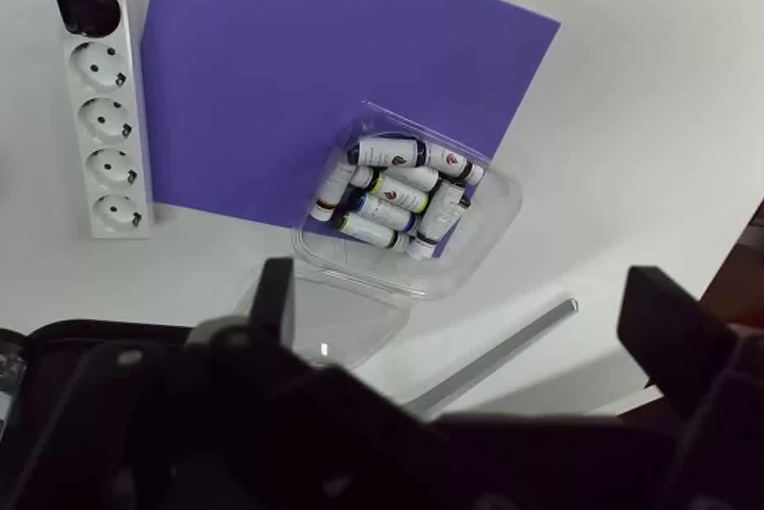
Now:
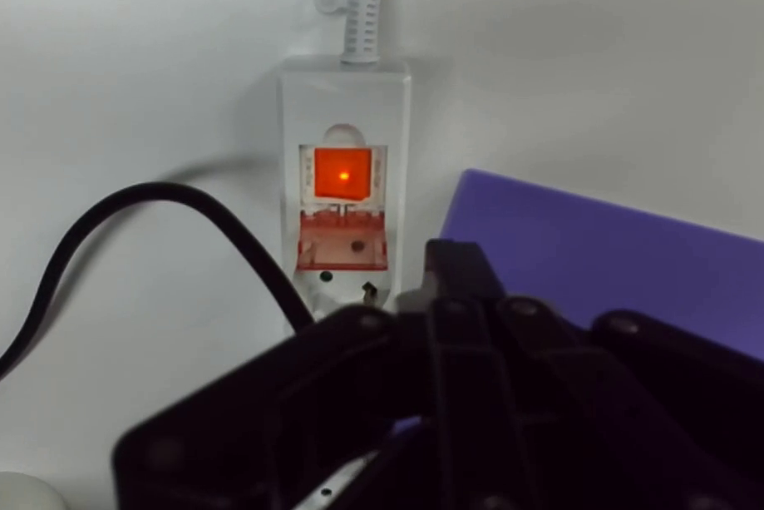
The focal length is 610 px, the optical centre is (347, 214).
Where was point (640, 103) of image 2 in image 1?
out of view
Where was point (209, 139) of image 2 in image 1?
out of view
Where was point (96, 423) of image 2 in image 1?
out of view
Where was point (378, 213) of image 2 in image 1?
out of view
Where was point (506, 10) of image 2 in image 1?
out of view
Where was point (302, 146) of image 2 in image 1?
out of view
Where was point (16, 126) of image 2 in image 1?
out of view
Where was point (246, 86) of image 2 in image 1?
out of view
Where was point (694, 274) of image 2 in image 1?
out of view
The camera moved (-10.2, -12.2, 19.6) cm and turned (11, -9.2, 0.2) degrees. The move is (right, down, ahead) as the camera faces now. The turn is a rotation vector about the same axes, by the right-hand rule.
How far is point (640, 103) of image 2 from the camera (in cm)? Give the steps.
Same point in image 1: out of view, so can't triangulate
Depth ≈ 26.4 cm
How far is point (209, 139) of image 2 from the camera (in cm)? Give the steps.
Same point in image 1: out of view, so can't triangulate
Depth ≈ 26.5 cm
